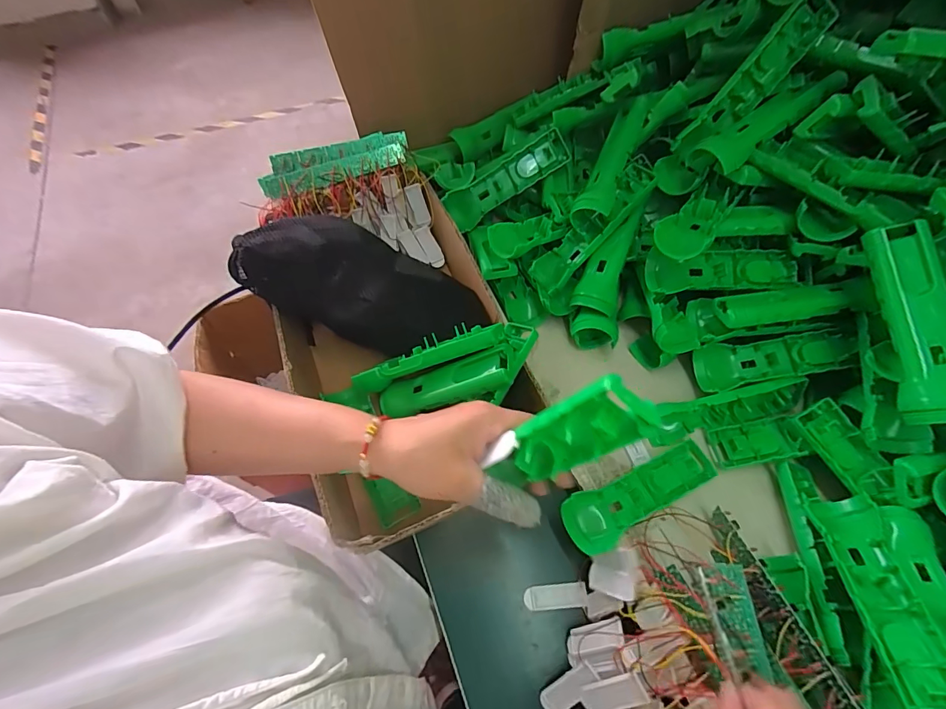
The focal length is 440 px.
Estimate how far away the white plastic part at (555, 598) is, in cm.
41.8
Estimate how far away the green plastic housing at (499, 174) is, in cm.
55.1
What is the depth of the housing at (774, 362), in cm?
44.6
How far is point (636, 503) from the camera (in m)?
0.399
